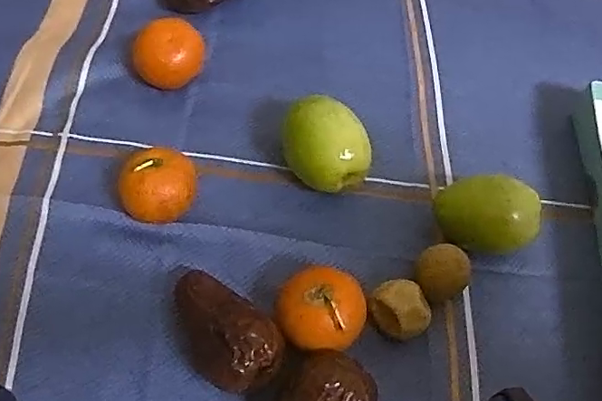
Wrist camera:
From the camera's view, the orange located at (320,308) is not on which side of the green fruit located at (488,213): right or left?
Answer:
right
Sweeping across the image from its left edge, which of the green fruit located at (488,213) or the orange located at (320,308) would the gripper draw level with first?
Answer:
the orange
